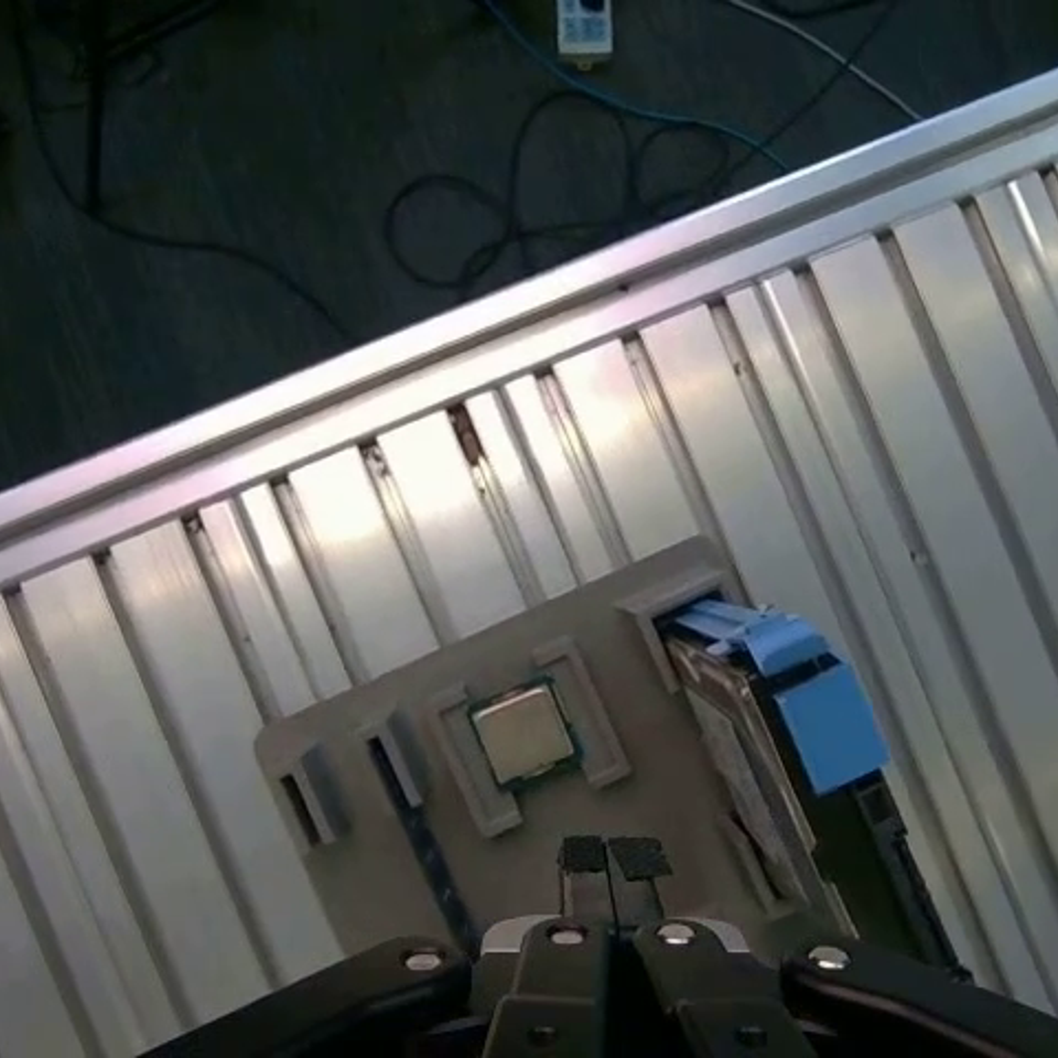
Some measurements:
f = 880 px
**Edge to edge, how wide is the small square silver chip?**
3.4cm

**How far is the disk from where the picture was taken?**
20.9cm

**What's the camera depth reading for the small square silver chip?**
34.5cm

